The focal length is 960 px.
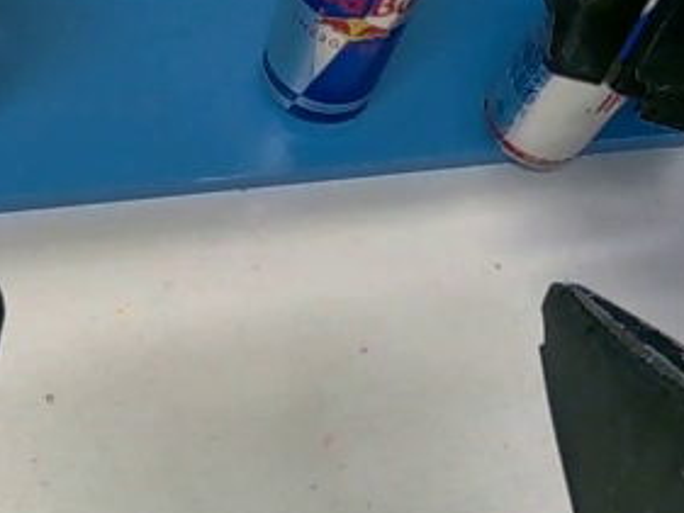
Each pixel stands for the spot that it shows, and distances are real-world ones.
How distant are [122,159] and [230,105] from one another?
0.183 feet

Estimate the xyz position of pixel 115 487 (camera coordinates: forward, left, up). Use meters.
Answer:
(0.337, 0.079, -0.081)

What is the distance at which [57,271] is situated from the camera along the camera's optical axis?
36.6 centimetres

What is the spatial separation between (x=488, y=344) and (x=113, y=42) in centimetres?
20.8

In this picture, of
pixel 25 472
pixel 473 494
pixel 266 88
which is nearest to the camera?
pixel 25 472

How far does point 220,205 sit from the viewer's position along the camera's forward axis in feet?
1.31

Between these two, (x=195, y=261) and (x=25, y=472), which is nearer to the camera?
(x=25, y=472)

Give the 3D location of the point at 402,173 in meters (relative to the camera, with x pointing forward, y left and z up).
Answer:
(0.434, -0.027, 0.038)

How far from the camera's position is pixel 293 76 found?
0.39 metres

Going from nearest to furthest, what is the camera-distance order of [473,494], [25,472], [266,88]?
[25,472] < [473,494] < [266,88]

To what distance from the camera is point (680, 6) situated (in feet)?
0.97

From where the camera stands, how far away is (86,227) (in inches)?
14.89

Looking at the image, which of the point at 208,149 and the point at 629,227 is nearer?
the point at 208,149

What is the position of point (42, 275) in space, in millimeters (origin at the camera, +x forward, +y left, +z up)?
(364, 115, -7)

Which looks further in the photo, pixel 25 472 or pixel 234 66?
pixel 234 66

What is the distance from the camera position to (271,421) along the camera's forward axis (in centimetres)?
36.4

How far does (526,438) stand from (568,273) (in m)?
0.08

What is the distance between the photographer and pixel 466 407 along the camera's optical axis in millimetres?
390

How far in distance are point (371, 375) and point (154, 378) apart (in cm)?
8.6

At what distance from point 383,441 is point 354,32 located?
0.516 feet

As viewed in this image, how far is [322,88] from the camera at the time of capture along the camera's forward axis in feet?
1.29

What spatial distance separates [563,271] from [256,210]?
14.2 centimetres

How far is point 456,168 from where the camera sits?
17.47 inches
